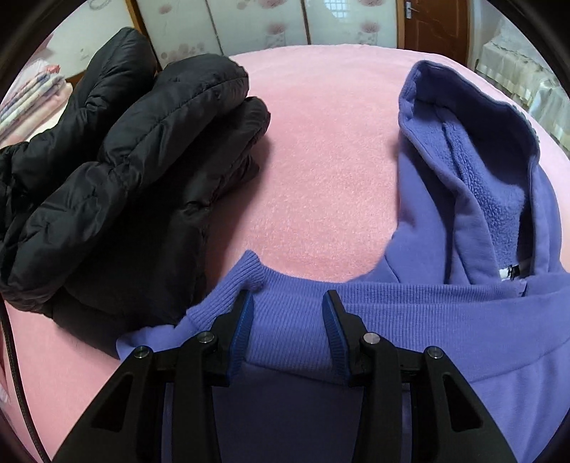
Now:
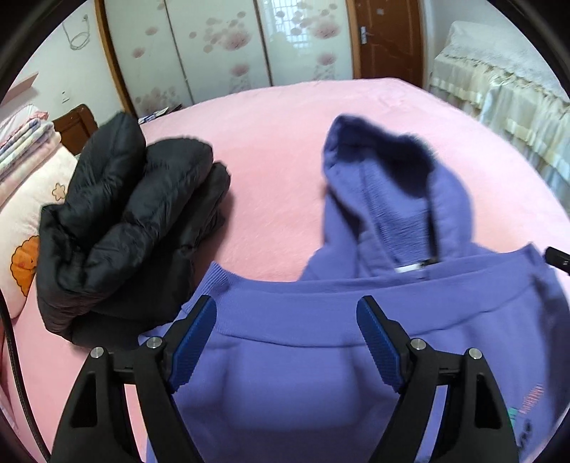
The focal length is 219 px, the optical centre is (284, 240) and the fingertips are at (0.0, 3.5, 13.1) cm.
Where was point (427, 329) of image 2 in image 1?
[522, 363]
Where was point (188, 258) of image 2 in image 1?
[196, 224]
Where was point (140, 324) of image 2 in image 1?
[117, 323]
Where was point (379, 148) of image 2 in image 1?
[459, 112]
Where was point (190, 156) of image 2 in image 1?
[216, 71]
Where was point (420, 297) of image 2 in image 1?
[519, 319]
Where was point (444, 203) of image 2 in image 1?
[540, 199]
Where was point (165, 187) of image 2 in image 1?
[167, 103]
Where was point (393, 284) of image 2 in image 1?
[494, 298]
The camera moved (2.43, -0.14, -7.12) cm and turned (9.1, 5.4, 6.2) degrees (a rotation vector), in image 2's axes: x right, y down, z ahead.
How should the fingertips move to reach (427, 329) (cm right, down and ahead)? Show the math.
Same point in image 1: (522, 363)
Lens distortion: too large to triangulate
Depth by eye ≈ 12.4 cm
Right of the camera ≈ 10.3 cm
Down from the camera ≈ 6.4 cm
From the fingertips = (right, down, depth) - fingertips = (10.3, 6.4, 12.4) - (0.0, 3.5, 13.1) = (10.3, 2.9, -0.7) cm
Is that point where the fingertips would close? no
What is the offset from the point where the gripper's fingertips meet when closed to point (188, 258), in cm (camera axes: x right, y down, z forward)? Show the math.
Same point in image 1: (196, 224)
Lens distortion: too large to triangulate
Depth by eye ≈ 18.6 cm
Right of the camera ≈ -8.7 cm
Down from the camera ≈ 1.6 cm
From the fingertips = (right, down, depth) - fingertips = (-8.7, 1.6, 18.6) - (0.0, 3.5, 13.1) = (-8.7, -1.9, 5.5) cm
Is that point where the fingertips would close? no
